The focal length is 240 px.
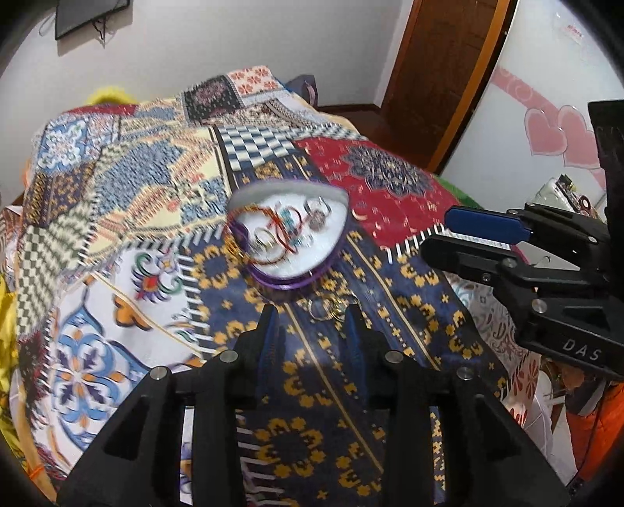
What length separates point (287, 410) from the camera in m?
0.12

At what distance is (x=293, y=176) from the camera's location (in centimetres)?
24.6

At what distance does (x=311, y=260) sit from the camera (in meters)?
0.16

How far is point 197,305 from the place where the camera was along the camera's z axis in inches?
6.30

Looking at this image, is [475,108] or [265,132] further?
[475,108]

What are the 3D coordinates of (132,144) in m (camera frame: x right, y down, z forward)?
(-0.263, -0.155, 0.249)

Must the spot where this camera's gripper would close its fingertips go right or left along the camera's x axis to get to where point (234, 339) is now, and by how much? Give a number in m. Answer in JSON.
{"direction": "left", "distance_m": 0.053}

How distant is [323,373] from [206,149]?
10.51 inches

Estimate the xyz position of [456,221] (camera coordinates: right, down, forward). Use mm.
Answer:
(94, -20, 137)

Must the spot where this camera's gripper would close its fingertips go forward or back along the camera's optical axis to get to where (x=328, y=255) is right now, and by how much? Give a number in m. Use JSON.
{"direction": "forward", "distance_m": 0.027}

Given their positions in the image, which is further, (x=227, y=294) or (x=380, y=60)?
(x=380, y=60)

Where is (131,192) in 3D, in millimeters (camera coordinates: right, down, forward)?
(-199, -64, 201)

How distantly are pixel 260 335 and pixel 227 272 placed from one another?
3.91 inches

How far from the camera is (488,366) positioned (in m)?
0.13

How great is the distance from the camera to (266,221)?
18.7 centimetres

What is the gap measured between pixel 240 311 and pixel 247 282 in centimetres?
2.4

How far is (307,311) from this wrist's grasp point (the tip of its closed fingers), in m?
0.04

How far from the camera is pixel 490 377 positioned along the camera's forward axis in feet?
0.42

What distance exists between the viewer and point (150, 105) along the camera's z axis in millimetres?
455

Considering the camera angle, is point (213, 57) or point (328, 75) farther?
point (328, 75)

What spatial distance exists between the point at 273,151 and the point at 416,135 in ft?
5.96

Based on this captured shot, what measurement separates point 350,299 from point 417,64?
2011mm

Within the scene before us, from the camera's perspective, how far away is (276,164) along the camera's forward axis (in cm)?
25.4

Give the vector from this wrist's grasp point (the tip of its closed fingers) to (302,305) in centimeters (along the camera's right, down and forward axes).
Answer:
(-0.7, 0.4, 3.9)

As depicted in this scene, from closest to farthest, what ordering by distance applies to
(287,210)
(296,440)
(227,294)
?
(296,440)
(227,294)
(287,210)

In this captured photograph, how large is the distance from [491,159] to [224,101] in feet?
3.49

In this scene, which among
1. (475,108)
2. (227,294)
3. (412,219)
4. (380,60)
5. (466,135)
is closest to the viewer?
(227,294)
